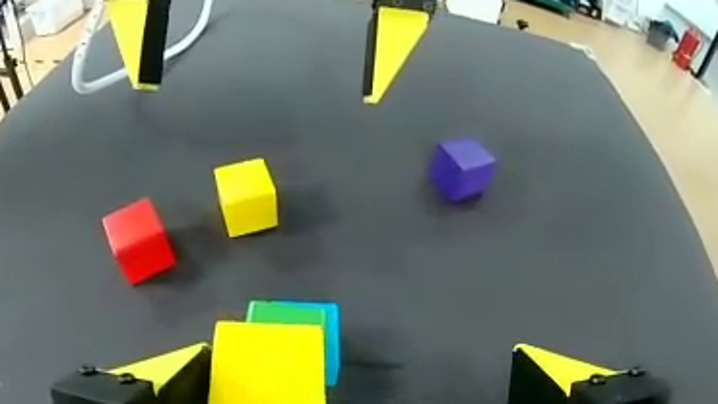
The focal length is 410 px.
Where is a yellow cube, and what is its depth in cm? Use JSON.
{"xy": [245, 187], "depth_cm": 22.1}
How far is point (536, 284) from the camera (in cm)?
23.9
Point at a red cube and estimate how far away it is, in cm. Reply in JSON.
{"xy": [142, 251], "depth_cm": 19.0}
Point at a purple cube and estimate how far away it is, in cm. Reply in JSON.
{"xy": [462, 171], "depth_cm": 25.8}
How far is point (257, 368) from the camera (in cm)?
9.3
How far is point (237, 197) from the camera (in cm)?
21.6
